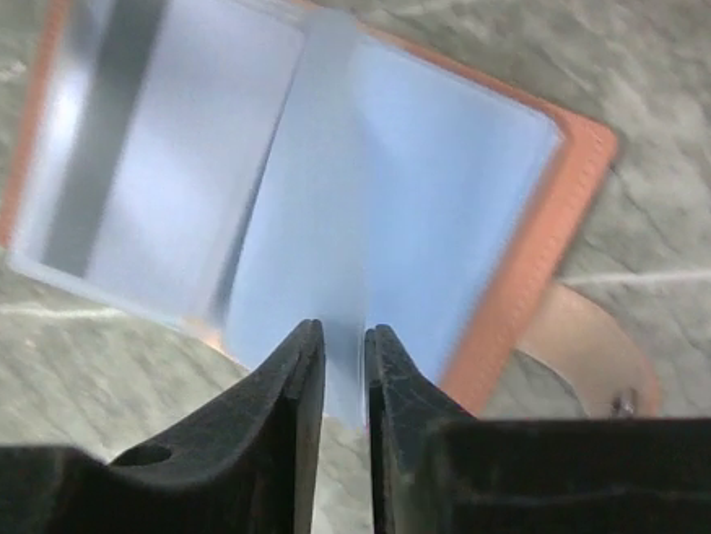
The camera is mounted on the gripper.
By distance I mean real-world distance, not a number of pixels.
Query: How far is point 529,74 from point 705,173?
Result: ~5.0 cm
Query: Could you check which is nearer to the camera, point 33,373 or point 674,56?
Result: Point 674,56 is closest.
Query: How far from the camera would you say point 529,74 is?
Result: 16.1 cm or so.
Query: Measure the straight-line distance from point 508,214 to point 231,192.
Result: roughly 7.5 cm
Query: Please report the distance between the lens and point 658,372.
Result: 16.8 cm from the camera.
